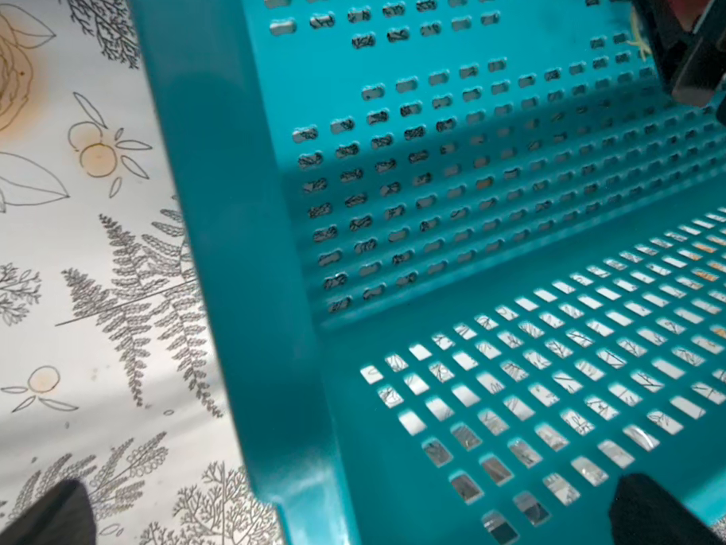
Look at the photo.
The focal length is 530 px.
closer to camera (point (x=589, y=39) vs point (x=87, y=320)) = point (x=87, y=320)
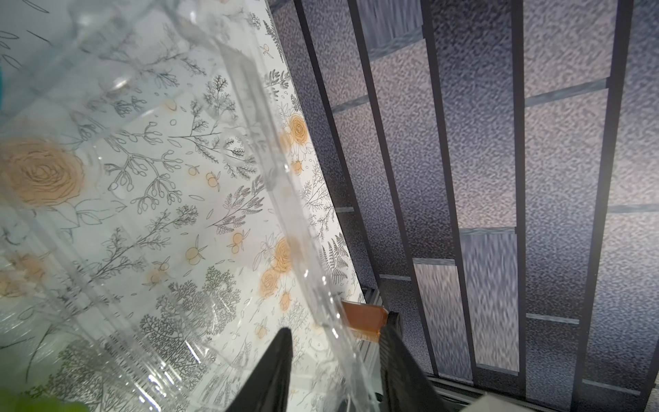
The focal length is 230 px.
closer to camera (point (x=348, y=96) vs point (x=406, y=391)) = point (x=406, y=391)
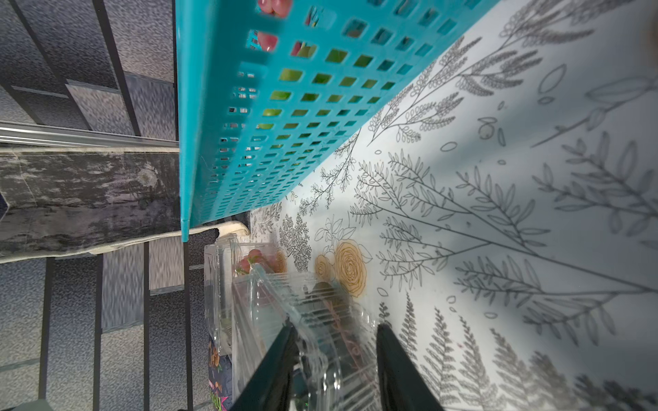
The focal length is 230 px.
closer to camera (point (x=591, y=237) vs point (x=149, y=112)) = point (x=591, y=237)
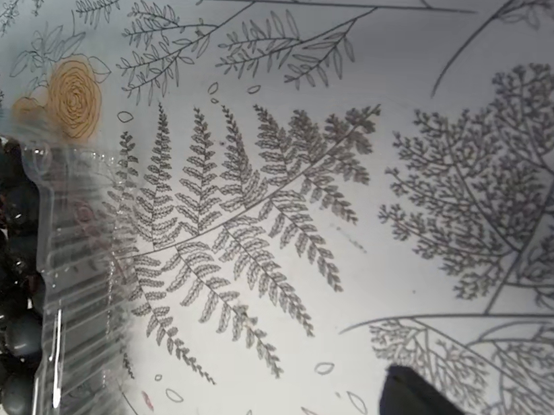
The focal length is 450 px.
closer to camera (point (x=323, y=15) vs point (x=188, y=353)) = point (x=323, y=15)
